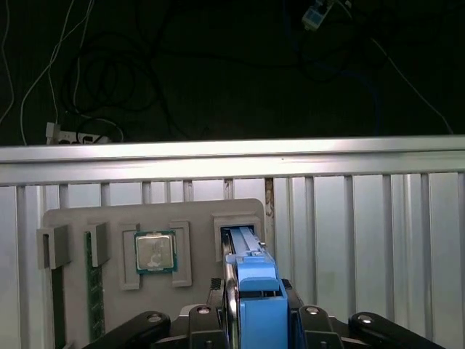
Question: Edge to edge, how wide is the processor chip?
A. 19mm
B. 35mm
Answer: B. 35mm

